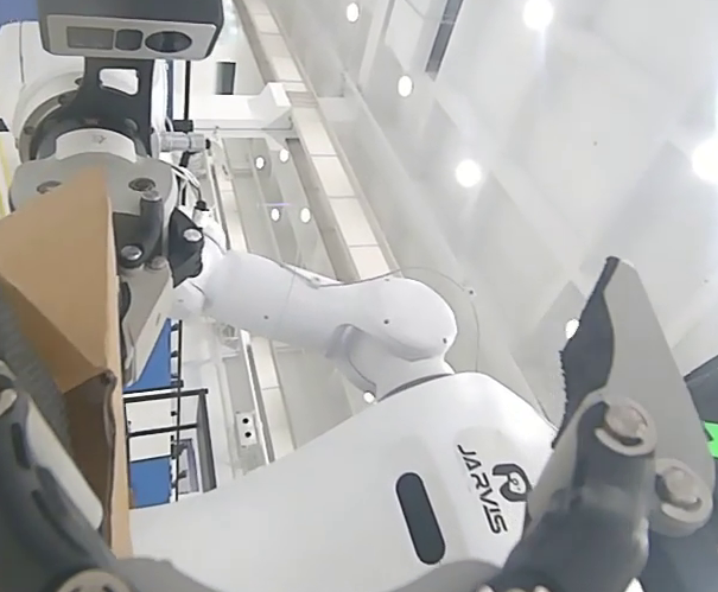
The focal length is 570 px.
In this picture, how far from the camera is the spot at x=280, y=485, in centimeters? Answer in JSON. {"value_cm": 51.5}
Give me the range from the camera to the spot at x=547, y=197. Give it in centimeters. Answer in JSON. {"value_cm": 516.9}
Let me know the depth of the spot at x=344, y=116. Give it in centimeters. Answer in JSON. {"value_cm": 704.5}
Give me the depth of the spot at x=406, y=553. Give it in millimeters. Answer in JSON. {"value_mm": 454}
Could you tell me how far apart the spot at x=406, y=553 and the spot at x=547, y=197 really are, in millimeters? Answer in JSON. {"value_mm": 5112}
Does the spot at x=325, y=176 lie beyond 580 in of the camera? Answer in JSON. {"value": false}
